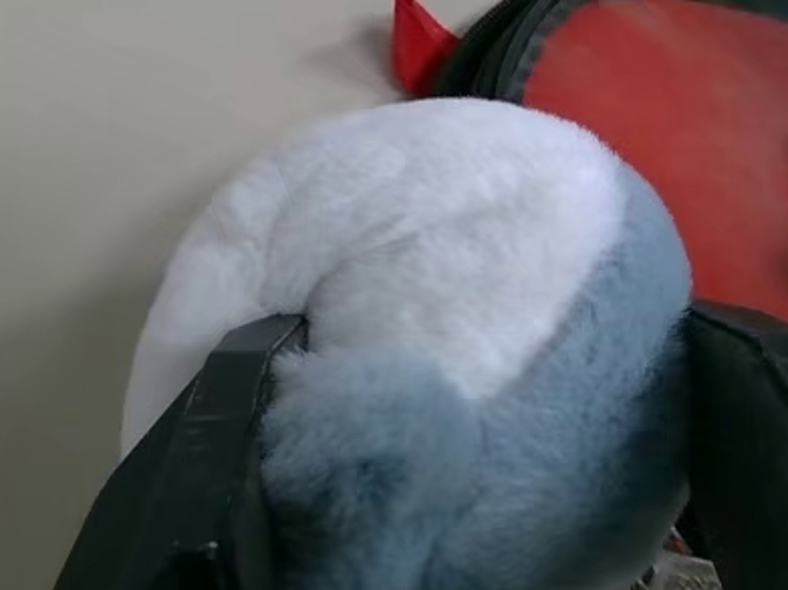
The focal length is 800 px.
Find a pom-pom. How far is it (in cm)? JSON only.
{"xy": [446, 361], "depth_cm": 7.7}
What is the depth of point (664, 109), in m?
0.17
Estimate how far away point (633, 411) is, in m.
0.08
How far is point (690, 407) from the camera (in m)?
0.09
